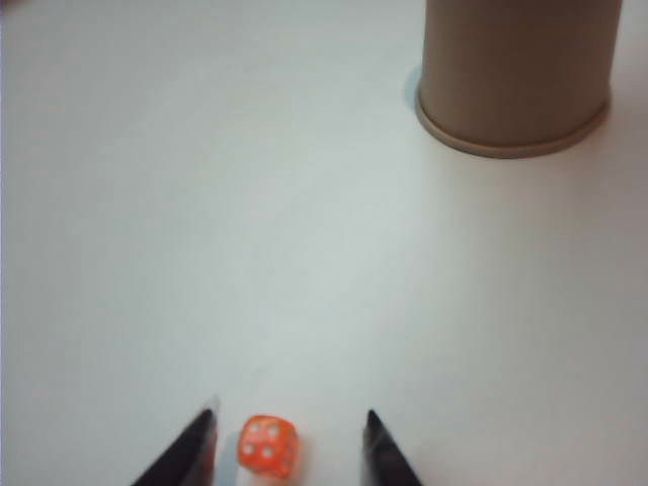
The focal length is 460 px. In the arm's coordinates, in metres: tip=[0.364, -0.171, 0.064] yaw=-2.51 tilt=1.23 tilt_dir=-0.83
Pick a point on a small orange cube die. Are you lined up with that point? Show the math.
Small orange cube die: at (268, 442)
Spot straight below the gripper: (324, 465)
Offset right in the picture ~ -0.011 m
Offset up in the picture ~ 0.002 m
Picture right, in the arm's axes = (cos(yaw), sin(yaw)) = (cos(-2.51), sin(-2.51)) = (-0.807, -0.590)
Picture up, in the arm's axes = (-sin(yaw), cos(yaw)) = (0.590, -0.807)
Move = offset right * picture right + offset up * picture up = -0.011 * (-0.807, -0.590) + 0.002 * (0.590, -0.807) = (0.010, 0.005) m
Target = tip + move = (0.364, -0.171) + (0.010, 0.005) = (0.374, -0.166) m
Distance to move = sqrt(0.010**2 + 0.005**2) = 0.011 m
Lined up (within 0.02 m)? 0.011 < 0.02, so yes
